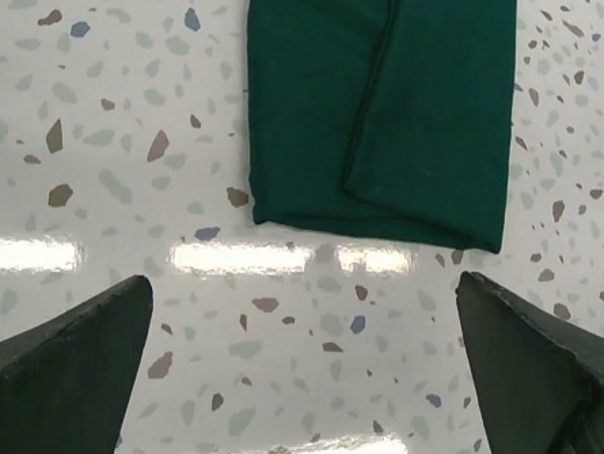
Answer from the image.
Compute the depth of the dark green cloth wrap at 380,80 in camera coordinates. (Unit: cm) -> It's 44.7 centimetres away.
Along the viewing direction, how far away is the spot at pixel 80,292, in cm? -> The camera is 39.2 centimetres from the spot at pixel 80,292.
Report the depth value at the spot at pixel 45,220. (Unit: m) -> The spot at pixel 45,220 sits about 0.392 metres away.
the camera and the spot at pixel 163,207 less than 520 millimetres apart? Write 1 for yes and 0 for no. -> 1
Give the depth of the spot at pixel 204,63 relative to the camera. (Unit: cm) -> I'd estimate 44.5 centimetres.
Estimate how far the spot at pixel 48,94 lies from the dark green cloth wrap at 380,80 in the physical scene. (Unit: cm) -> 26.5 centimetres
